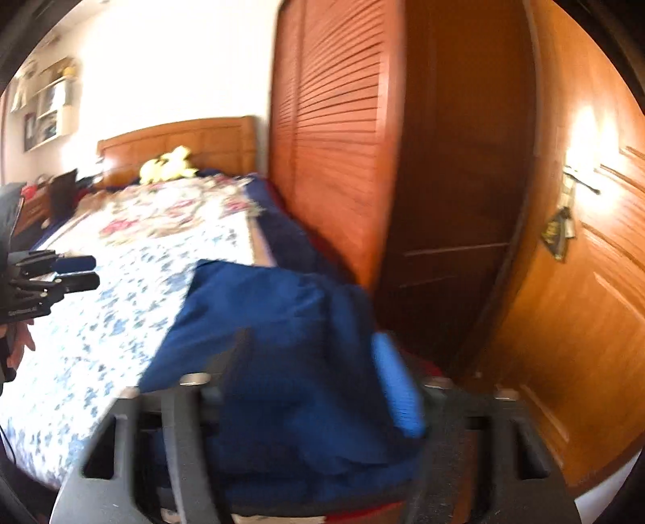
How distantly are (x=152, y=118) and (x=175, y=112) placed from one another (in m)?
0.21

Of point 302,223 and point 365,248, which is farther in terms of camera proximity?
point 302,223

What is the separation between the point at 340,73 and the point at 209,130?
1581mm

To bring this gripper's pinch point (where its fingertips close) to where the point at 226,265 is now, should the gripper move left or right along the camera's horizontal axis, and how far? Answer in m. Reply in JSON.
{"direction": "left", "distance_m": 0.136}

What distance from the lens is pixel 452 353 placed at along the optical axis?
2.706 ft

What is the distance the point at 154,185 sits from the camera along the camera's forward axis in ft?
4.63

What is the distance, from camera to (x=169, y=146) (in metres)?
1.56

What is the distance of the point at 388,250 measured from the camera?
45.0 cm

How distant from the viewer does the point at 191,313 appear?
28.1cm

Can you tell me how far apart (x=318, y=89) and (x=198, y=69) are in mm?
1614

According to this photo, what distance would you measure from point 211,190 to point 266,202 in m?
0.57

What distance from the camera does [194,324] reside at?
0.878 ft

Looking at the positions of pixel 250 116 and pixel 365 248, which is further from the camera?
pixel 250 116

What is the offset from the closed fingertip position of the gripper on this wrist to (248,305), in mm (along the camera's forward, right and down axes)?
(167, -84, 11)

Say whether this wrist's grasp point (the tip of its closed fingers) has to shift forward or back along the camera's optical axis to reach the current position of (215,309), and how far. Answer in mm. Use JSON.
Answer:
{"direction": "forward", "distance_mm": 163}

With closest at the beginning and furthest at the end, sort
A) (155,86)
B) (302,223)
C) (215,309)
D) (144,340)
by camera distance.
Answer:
1. (215,309)
2. (144,340)
3. (302,223)
4. (155,86)

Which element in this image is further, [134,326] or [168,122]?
[168,122]

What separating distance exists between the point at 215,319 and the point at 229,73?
2131 mm

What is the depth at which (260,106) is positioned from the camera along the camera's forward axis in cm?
172.2

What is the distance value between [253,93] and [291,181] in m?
1.27

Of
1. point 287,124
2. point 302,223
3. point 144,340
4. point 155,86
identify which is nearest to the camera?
point 144,340

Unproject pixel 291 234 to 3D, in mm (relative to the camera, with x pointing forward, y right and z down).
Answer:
(662, -67, -87)

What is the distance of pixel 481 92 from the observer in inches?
13.39

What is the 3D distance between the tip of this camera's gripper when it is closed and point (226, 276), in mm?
245

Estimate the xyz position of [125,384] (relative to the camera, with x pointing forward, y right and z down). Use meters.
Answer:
(0.272, -0.299, 0.184)

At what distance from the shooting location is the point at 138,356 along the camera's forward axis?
1.099 ft

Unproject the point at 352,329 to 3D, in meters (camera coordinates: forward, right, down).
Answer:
(0.262, 0.039, 0.068)
